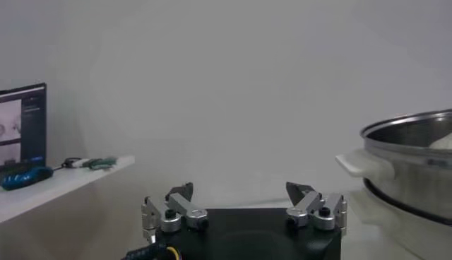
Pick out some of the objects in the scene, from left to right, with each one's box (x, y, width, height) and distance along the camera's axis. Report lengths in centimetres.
- blue computer mouse: [1, 167, 53, 24]; 44.9 cm
- white steamer pot: [336, 110, 116, 149]; 24.9 cm

